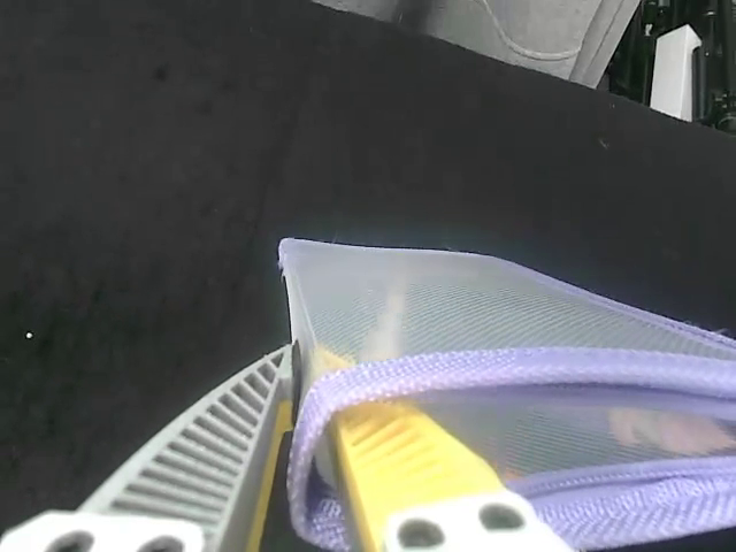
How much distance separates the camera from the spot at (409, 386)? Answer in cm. 10.4 cm
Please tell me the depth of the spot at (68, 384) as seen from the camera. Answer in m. 0.260 m
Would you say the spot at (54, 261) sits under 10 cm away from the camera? no
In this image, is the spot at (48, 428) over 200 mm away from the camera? yes
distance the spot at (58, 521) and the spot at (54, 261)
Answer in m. 0.235 m
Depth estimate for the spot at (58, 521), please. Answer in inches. 2.8 in
